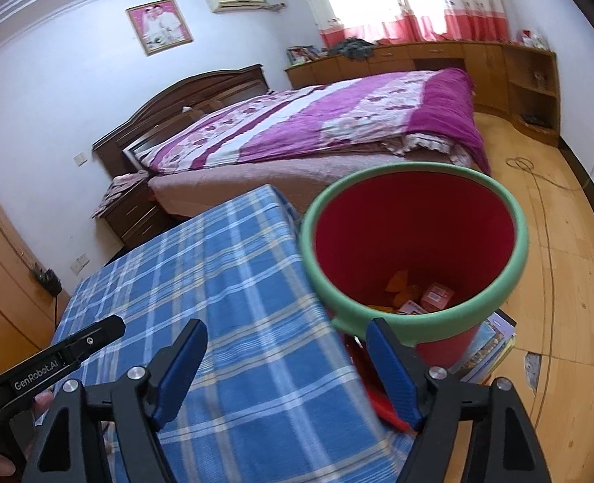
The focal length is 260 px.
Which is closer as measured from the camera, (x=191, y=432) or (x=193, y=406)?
(x=191, y=432)

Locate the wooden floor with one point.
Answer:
(566, 298)

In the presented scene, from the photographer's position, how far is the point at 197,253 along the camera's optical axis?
15.19 inches

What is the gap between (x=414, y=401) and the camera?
0.061m

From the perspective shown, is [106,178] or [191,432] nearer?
[191,432]

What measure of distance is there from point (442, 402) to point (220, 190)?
114.7 centimetres

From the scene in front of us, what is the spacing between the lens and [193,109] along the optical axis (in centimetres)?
201.6

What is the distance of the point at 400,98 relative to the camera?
0.910 metres

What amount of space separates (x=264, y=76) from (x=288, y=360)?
334.8cm

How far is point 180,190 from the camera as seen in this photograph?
4.401ft

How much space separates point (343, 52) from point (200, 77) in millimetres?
1635

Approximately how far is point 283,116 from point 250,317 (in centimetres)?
135.9

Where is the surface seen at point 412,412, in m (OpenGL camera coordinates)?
(0.037, -0.052, -0.060)

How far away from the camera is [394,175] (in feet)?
1.092

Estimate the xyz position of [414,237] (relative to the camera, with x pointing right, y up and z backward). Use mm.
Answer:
(190, 8, -382)

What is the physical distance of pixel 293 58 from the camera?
2.943 m

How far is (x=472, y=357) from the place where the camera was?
313 mm

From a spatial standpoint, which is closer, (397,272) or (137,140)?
(397,272)
